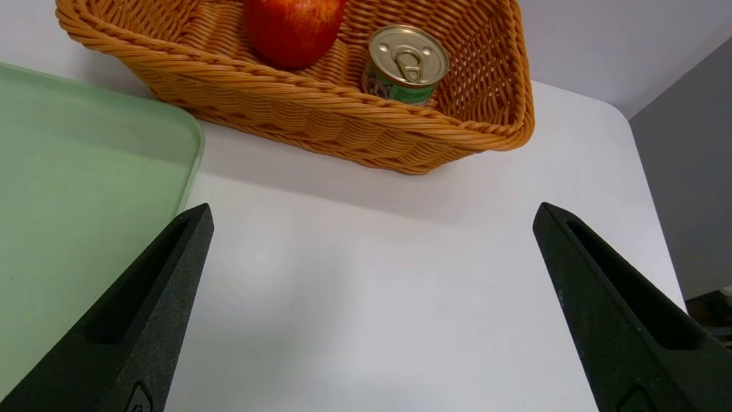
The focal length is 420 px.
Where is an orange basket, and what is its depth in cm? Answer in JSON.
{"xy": [362, 134], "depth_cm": 28.2}
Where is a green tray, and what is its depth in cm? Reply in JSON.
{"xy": [58, 158], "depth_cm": 27.6}
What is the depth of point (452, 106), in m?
0.352
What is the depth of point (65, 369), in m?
0.065
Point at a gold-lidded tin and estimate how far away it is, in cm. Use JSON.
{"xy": [408, 63], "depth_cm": 33.0}
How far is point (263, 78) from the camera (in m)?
0.235
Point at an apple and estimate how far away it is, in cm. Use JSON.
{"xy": [294, 26], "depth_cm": 30.1}
